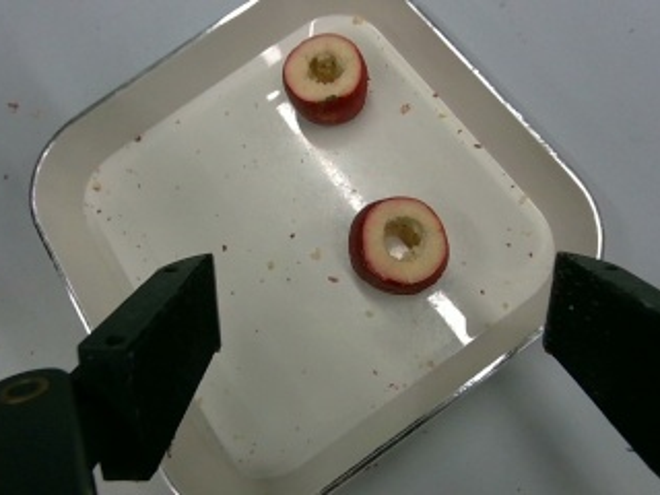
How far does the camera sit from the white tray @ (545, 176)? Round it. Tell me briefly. From the viewpoint of this photo, the white tray @ (545, 176) is 14 cm away.
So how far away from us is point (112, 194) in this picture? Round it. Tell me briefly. The depth of point (112, 194) is 17 cm.
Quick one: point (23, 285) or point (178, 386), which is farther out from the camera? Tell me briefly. Between point (178, 386) and point (23, 285), the one lying at greater depth is point (23, 285).
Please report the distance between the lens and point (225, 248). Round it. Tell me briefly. Point (225, 248) has a depth from the camera of 16 cm.
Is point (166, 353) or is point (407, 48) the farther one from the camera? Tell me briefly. Ranking point (166, 353) and point (407, 48) by depth, the farther comes out as point (407, 48).
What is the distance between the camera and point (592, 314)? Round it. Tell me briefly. Point (592, 314) has a depth from the camera of 8 cm.
